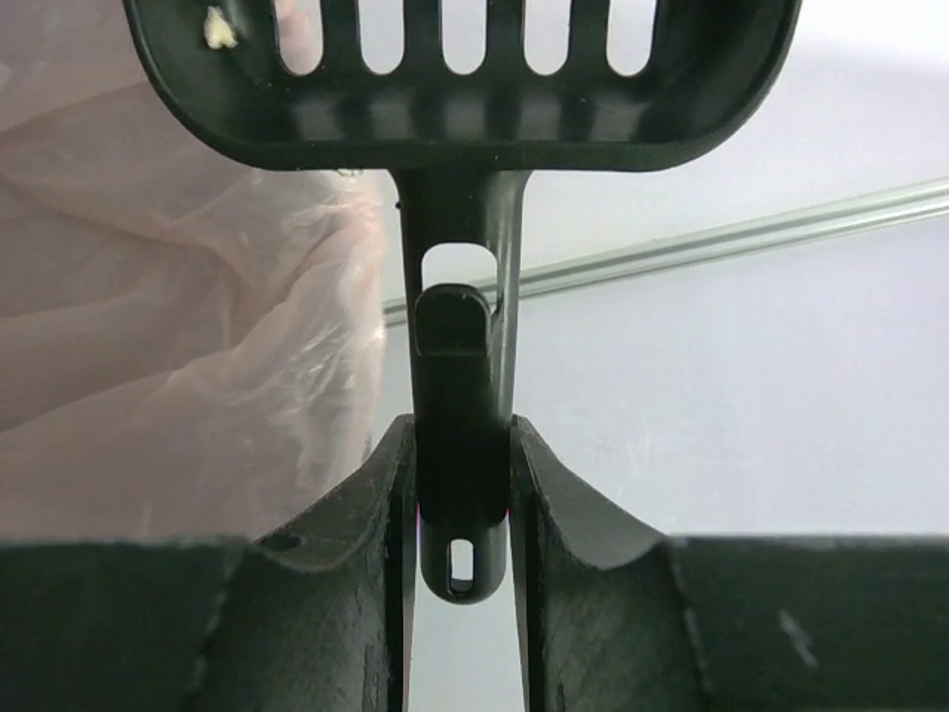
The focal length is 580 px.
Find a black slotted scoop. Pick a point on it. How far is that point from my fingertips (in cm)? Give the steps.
Where the fingertips would meet: at (463, 428), depth ≈ 14.9 cm
Black slotted scoop: at (460, 141), depth ≈ 9.4 cm
Forward = object depth - fingertip depth = 9.4 - 14.9 = -5.5 cm
Right of the fingertips ≈ 0.0 cm
Down from the fingertips ≈ -5.3 cm
Straight-line distance = √(forward² + right² + down²) = √((-5.5)² + 0.0² + (-5.3)²) = 7.6 cm
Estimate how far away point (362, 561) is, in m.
0.066
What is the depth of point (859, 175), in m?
0.581
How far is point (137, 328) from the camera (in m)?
0.167
